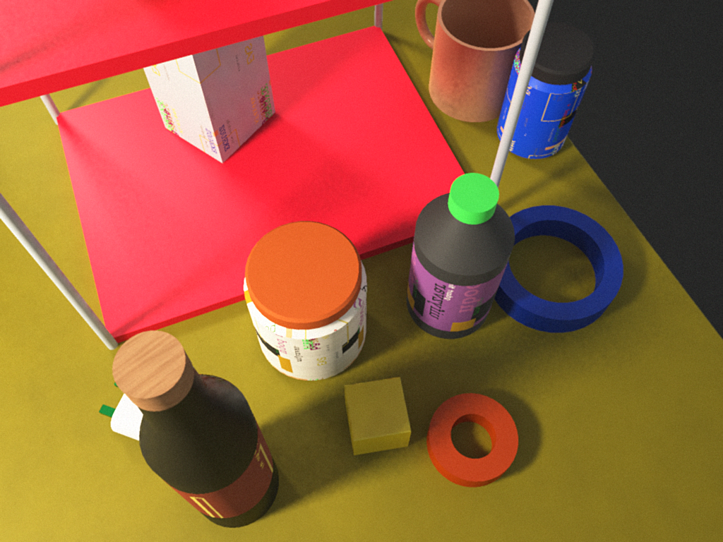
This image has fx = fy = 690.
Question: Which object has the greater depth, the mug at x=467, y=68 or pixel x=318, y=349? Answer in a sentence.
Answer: The mug at x=467, y=68 is more distant.

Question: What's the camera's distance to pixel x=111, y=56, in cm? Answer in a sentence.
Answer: I'd estimate 32.1 centimeters.

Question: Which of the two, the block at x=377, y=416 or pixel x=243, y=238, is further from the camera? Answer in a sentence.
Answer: Pixel x=243, y=238 lies farther out.

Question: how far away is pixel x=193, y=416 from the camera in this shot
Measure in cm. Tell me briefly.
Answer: Somewhere near 31.7 centimeters.

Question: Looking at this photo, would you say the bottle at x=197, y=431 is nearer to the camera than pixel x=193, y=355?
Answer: Yes.

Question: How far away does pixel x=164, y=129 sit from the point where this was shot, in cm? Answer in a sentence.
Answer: I'd say 63.1 centimeters.

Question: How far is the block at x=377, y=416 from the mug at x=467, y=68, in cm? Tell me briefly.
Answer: 30.9 centimeters or so.

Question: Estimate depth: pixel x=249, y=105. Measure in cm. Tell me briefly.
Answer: Maybe 59.9 centimeters.

